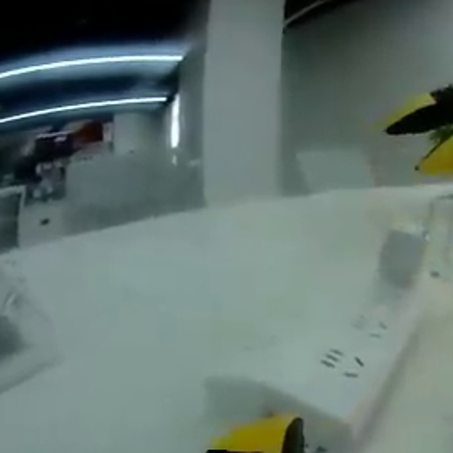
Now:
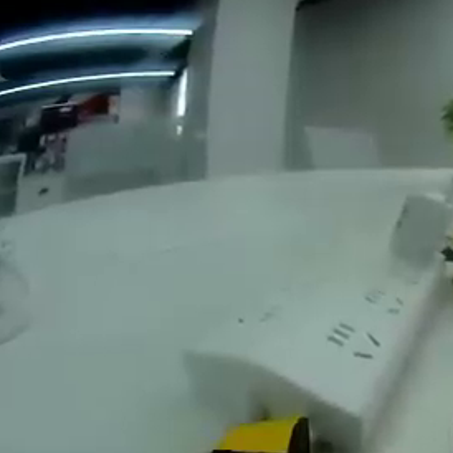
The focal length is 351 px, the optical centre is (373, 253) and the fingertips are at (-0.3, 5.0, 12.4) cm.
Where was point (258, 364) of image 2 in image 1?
[264, 385]
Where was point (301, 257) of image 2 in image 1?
[302, 283]
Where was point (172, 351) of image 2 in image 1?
[188, 378]
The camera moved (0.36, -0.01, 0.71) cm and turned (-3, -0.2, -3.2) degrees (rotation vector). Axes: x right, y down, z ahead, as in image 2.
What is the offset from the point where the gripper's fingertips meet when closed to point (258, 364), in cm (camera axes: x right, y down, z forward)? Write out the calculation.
In image 1: (264, 385)
Lens distortion: too large to triangulate
Depth: about 11.9 cm
Right of the camera: about -4.2 cm
Down from the camera: about 4.1 cm
Offset = (right, down, depth) - fingertips = (-4.2, 4.1, 11.9) - (-0.3, 5.0, 12.4) = (-3.9, -0.9, -0.5) cm
Is that point where the fingertips would close? maybe
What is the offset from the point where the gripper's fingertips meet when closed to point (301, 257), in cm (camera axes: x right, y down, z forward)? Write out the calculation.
In image 1: (302, 283)
Lens distortion: small
With the camera's turn undone = (302, 283) rotated by (3, 0.2, 3.2) degrees = (302, 261)
Shift in y = 261 - 257 = 4 px, too small to triangulate
Depth: about 36.6 cm
Right of the camera = (x - centre x) * depth / focal length = (301 - 373) * 36.6 / 351 = -7.5 cm
Down from the camera = (y - centre y) * depth / focal length = (257 - 253) * 36.6 / 351 = 0.4 cm
Offset = (right, down, depth) - fingertips = (-7.5, 0.4, 36.6) - (-0.3, 5.0, 12.4) = (-7.2, -4.6, 24.2) cm
Is that point where the fingertips would close? no
